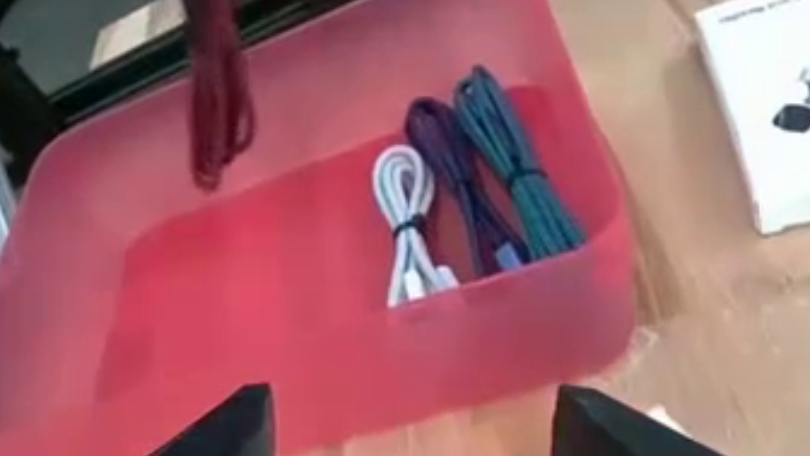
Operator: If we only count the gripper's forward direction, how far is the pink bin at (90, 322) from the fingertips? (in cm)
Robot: Roughly 25.1 cm.
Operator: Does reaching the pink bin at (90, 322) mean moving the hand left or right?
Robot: For the pink bin at (90, 322), it's left.
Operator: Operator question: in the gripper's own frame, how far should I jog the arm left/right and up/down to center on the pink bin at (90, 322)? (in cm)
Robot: Move the gripper 13.7 cm left and 9.2 cm down.
